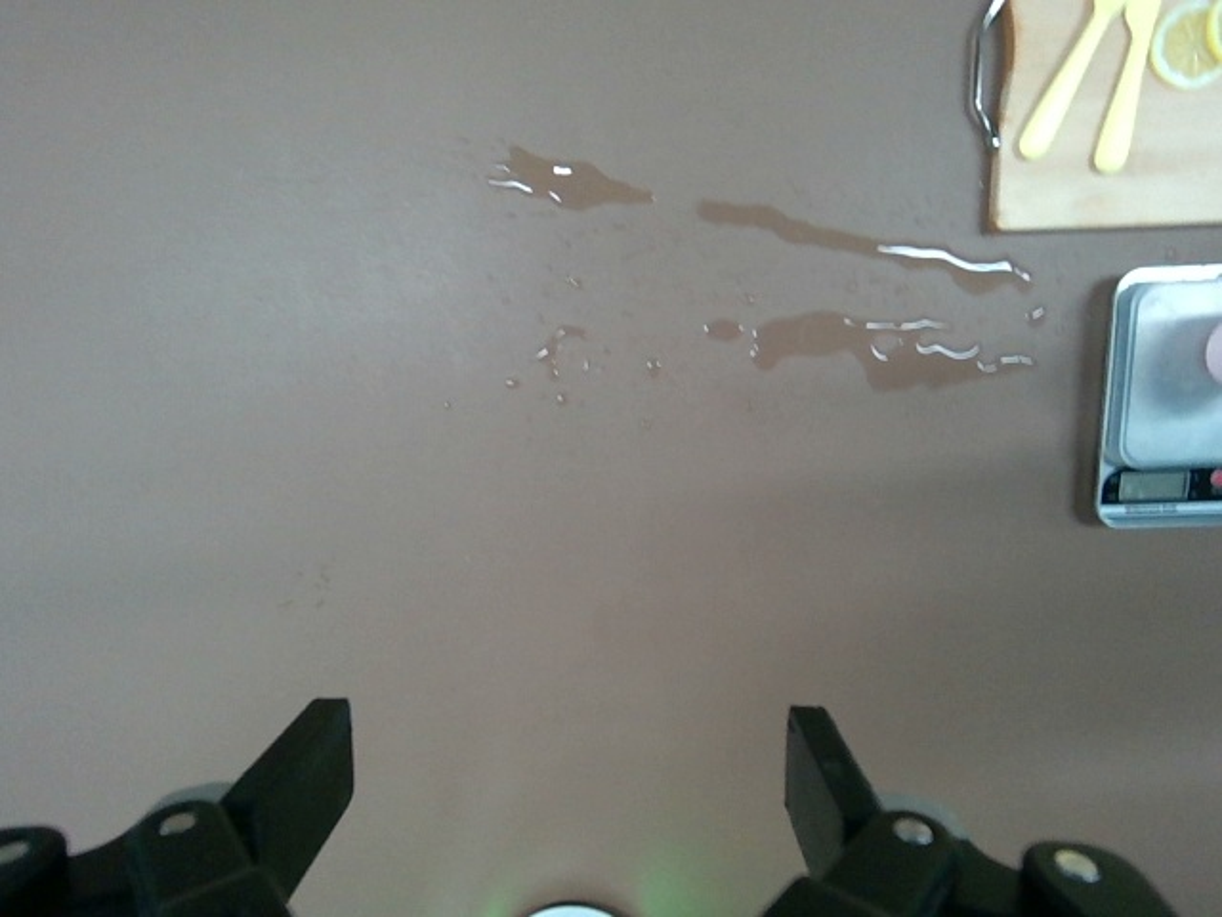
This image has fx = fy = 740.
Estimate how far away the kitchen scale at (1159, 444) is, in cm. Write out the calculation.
Actual size ≈ 20.6 cm
Edge pixels: (1158, 268), (1158, 526)
Size in pixels = 526 - 268 = 258 px
Distance from the camera = focal length * actual size / size in pixels = 740 * 20.6 / 258 = 59.1 cm
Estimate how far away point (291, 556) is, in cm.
64.6
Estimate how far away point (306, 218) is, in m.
0.588
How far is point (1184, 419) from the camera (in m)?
0.564
